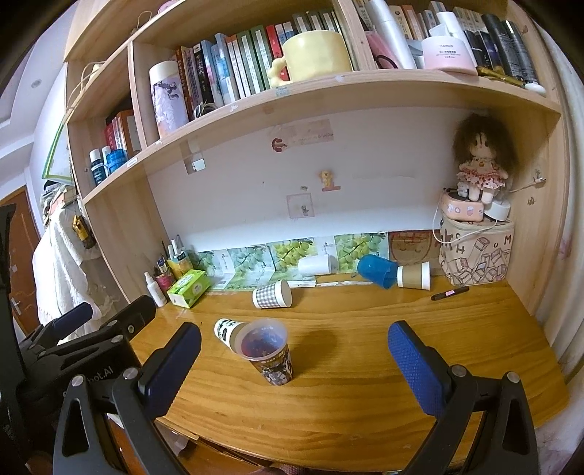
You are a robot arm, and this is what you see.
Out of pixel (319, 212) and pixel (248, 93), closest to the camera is pixel (248, 93).
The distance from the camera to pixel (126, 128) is 448mm.
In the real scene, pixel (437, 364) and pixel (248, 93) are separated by 491mm, point to point.
